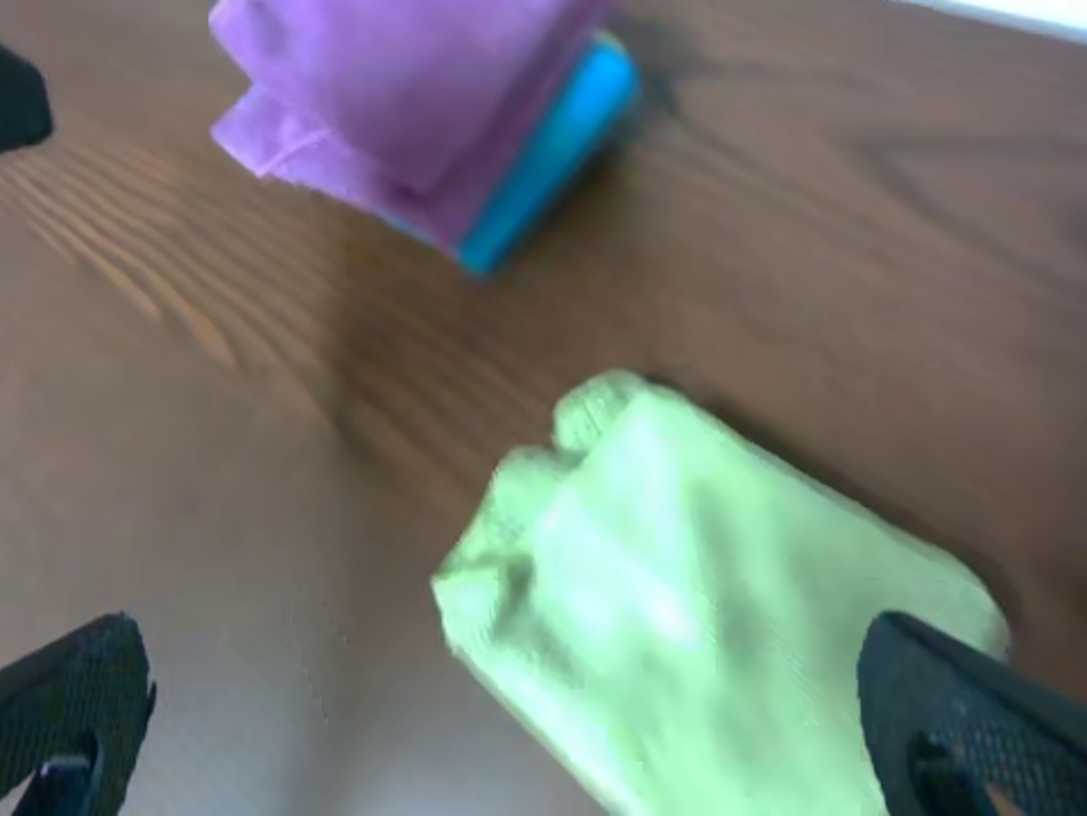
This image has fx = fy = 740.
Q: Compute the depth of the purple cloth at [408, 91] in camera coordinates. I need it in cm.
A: The depth is 30.2cm.
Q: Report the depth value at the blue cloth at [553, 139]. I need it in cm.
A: Looks like 32.5cm.
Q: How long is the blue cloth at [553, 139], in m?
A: around 0.118m
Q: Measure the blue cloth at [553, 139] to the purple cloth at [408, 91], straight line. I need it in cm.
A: They're about 6.7cm apart.
